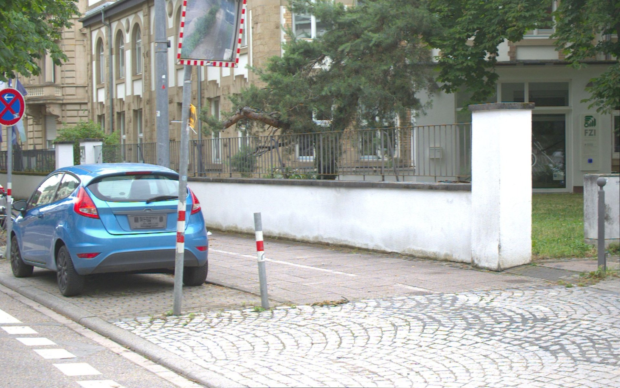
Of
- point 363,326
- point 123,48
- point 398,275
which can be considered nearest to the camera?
point 363,326

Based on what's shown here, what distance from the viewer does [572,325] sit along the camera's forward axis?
30.6ft

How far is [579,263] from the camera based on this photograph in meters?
13.3

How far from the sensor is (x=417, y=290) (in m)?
11.7

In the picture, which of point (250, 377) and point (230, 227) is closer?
point (250, 377)

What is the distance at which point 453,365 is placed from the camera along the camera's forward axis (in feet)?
26.6

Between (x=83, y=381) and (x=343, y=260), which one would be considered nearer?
(x=83, y=381)

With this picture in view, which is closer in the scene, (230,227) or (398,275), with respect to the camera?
(398,275)

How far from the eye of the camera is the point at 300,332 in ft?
31.5

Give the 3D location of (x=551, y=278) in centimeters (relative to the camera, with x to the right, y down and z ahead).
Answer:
(270, 98, 1229)

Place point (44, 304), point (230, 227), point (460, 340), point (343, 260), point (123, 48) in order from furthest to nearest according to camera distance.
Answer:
point (123, 48)
point (230, 227)
point (343, 260)
point (44, 304)
point (460, 340)

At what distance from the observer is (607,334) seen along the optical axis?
8869 millimetres

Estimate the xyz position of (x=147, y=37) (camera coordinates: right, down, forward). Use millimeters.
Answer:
(-6698, -6323, 46152)

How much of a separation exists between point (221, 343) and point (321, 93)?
18107 millimetres

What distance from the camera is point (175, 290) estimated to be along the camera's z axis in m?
12.6

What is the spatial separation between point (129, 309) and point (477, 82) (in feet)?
56.8

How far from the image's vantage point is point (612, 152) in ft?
104

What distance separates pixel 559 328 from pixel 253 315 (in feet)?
9.55

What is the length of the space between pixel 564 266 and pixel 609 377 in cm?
538

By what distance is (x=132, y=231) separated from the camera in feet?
39.5

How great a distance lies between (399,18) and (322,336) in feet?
59.5

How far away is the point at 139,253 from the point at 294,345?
11.5 ft

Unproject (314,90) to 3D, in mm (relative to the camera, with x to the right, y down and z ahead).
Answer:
(145, -2416, 27007)
